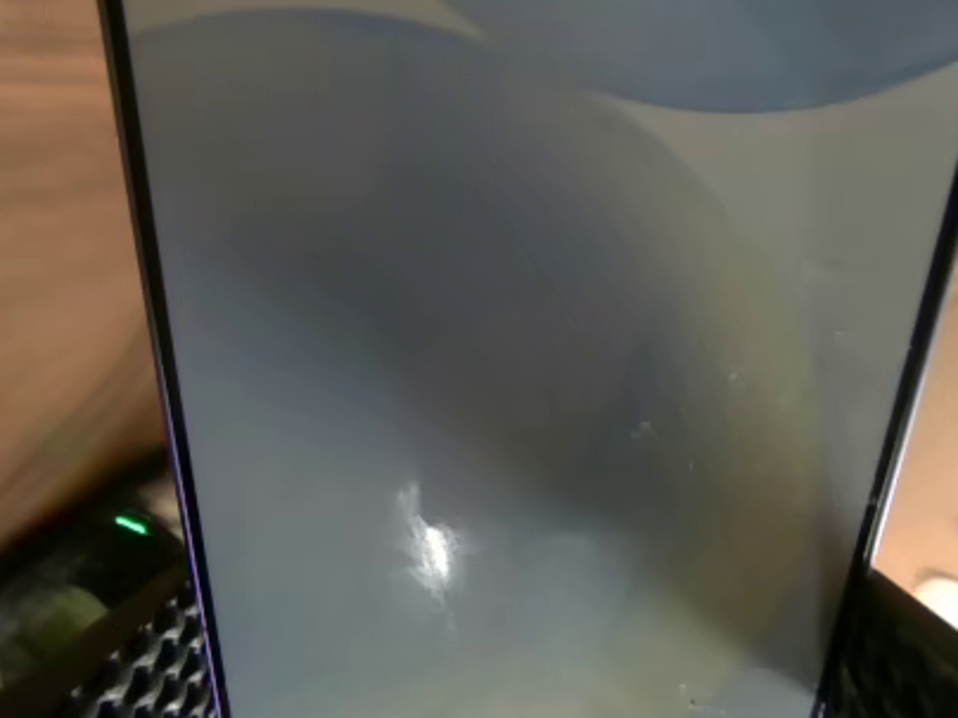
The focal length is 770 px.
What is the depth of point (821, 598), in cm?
8.3
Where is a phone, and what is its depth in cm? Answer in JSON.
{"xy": [553, 155], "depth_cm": 6.9}
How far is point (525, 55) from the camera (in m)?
0.066
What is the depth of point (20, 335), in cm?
28.1
